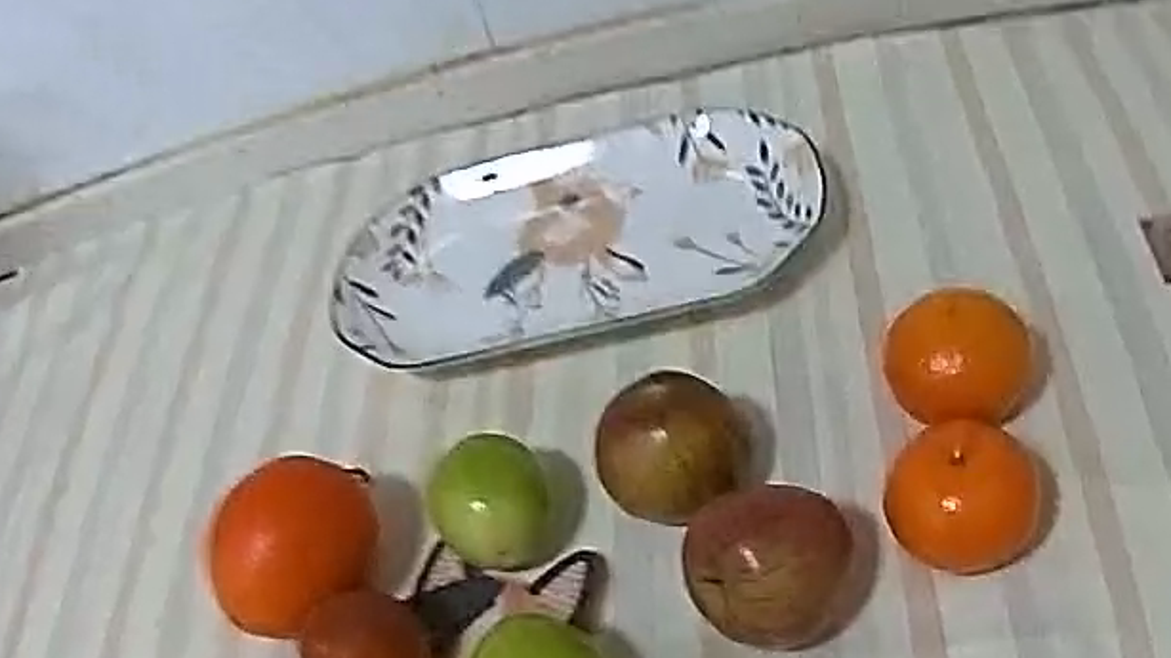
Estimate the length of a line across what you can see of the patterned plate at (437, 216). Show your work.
Real size ≈ 28.6 cm
Opposite edges: (330, 303), (834, 182)
Size in pixels = √((834 − 330)² + (303 − 182)²) = 518 px
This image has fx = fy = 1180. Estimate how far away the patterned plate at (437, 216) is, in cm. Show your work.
Distance = focal length × real size / size in pixels = 1180 × 28.6 / 518 = 65.2 cm
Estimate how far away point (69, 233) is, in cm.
78.1
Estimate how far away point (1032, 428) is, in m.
0.517
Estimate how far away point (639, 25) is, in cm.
70.8
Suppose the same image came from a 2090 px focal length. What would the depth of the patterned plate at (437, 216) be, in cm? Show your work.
Distance = focal length × real size / size in pixels = 2090 × 28.6 / 518 = 115.4 cm
